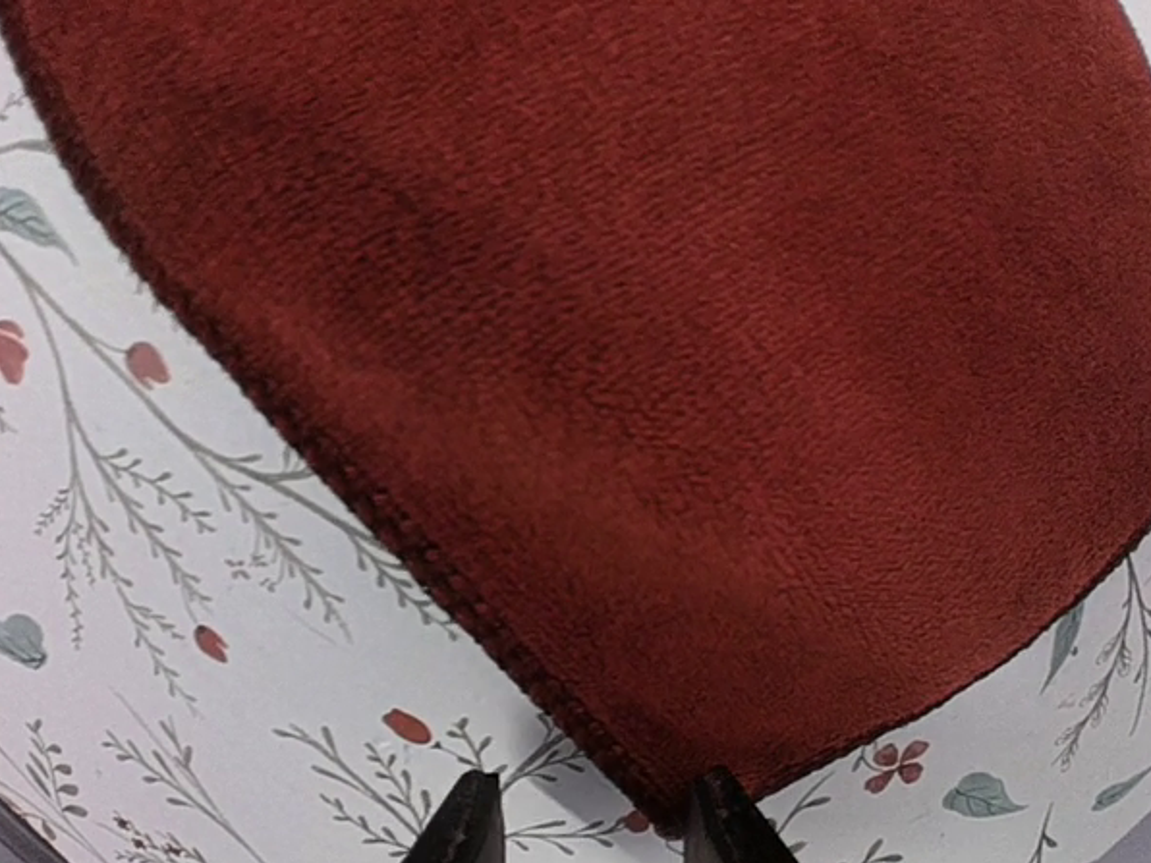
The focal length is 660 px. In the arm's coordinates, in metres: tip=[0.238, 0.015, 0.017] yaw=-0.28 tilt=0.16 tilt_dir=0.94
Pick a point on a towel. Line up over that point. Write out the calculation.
Towel: pixel (742, 342)
Where the gripper would land: (591, 776)
Offset right in the image ≈ 0.020 m
Offset up in the image ≈ 0.067 m
Image right, in the arm's axes = (cos(yaw), sin(yaw)) = (cos(-0.28), sin(-0.28)) = (0.961, -0.276)
Image up, in the arm's axes = (-sin(yaw), cos(yaw)) = (0.276, 0.961)
Move = offset right × image right + offset up × image up = 0.020 × (0.961, -0.276) + 0.067 × (0.276, 0.961) = (0.038, 0.059) m
Target = tip + move = (0.238, 0.015) + (0.038, 0.059) = (0.276, 0.074) m
Length of the move = √(0.038² + 0.059²) = 0.070 m
Lined up before the move (within 0.02 m)? 0.070 ≥ 0.02, so no
